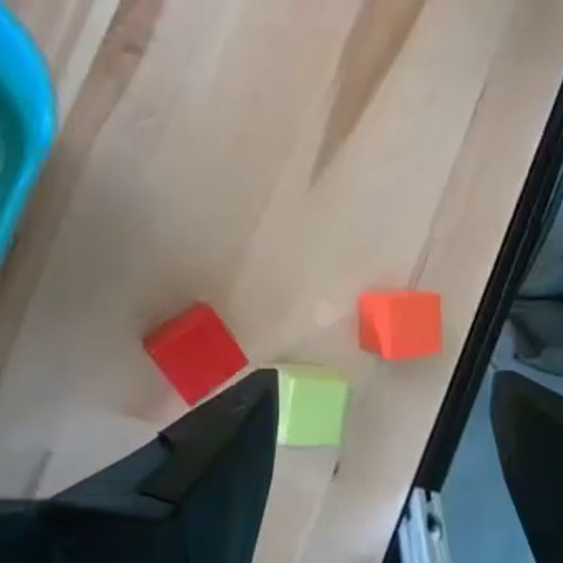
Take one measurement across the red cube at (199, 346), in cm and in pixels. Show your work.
True size ≈ 3.1 cm
Edges: (164, 374), (226, 327)
Apparent size = √((226 - 164)² + (374 - 327)²) = 78 px
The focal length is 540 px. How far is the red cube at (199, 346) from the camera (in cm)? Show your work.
Depth = focal length · true size / apparent size = 540 · 3.1 / 78 = 21.5 cm
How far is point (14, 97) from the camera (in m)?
0.18
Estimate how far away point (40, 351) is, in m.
0.22
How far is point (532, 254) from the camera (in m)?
0.33
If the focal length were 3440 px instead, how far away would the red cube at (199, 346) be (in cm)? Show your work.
Depth = focal length · true size / apparent size = 3440 · 3.1 / 78 = 136.7 cm
